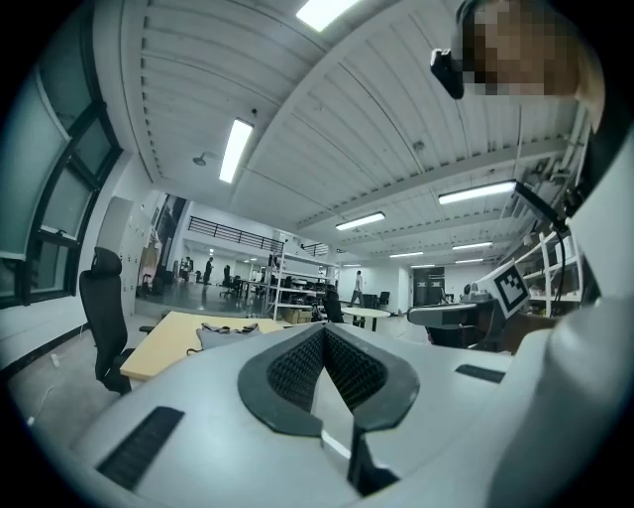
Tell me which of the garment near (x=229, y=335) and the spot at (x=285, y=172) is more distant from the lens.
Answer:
the spot at (x=285, y=172)
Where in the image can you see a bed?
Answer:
No bed in view, so I can't say.
